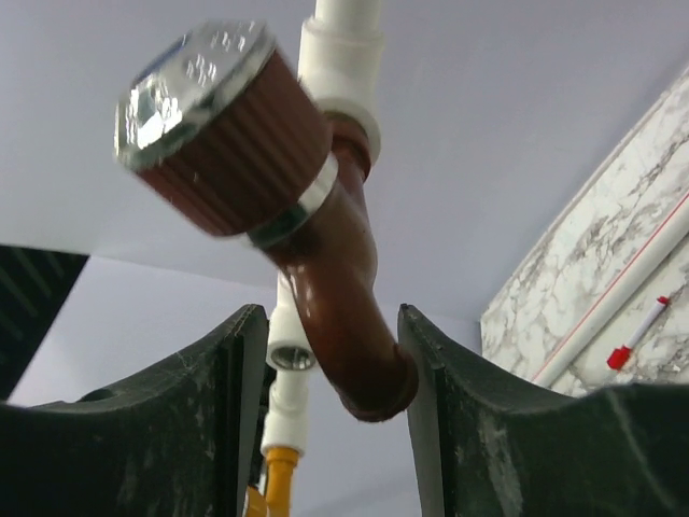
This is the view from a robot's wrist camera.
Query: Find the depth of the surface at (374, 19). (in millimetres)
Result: Approximately 161 mm.
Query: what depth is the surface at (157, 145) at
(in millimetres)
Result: 74 mm.
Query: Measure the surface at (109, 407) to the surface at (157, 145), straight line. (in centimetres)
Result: Estimated: 4.4 cm.
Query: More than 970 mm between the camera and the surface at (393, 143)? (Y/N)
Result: N
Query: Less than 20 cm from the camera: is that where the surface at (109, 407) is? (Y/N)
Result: Y
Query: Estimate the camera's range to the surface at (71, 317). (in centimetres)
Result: I'd say 88.2 cm.
